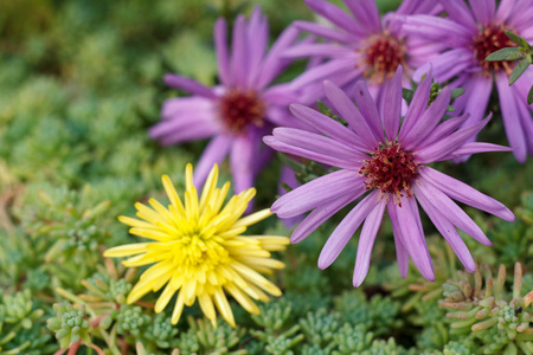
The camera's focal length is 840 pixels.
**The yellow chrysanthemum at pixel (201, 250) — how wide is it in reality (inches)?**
~1.0 inches.

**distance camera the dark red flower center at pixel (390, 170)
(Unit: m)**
~0.130 metres.

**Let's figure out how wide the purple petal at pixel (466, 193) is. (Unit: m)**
~0.003 metres.

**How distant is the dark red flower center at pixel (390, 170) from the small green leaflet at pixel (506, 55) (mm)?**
~25 millimetres.

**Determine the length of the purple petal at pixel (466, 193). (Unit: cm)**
~1.6 centimetres.

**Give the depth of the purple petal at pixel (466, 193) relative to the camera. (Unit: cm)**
~12.4 centimetres.

